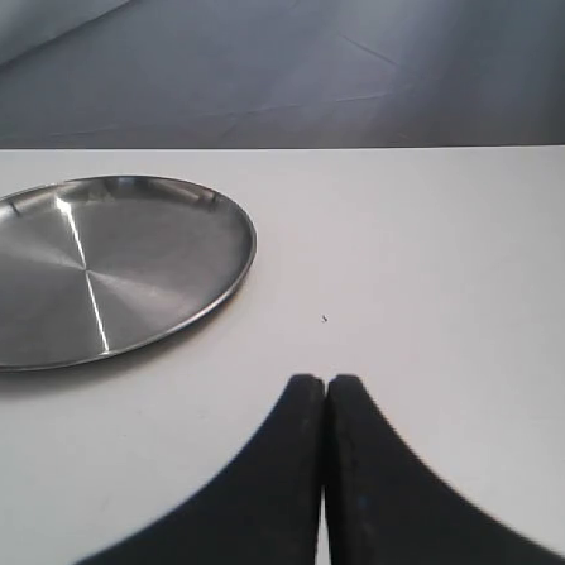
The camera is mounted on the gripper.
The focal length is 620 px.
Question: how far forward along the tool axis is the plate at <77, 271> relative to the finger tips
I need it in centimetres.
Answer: 33.5 cm

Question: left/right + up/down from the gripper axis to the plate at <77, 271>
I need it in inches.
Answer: left 6.8 in, down 3.2 in

